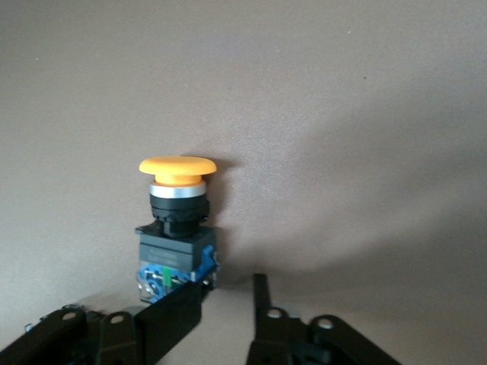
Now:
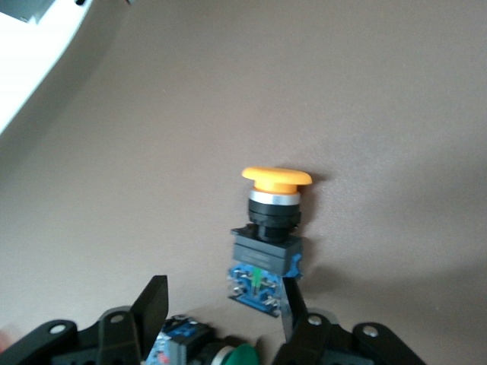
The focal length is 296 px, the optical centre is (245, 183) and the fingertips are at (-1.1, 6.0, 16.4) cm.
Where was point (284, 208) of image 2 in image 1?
[188, 201]
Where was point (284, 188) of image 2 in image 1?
[186, 180]
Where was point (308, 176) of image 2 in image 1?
[212, 163]
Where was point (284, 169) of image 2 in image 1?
[184, 158]
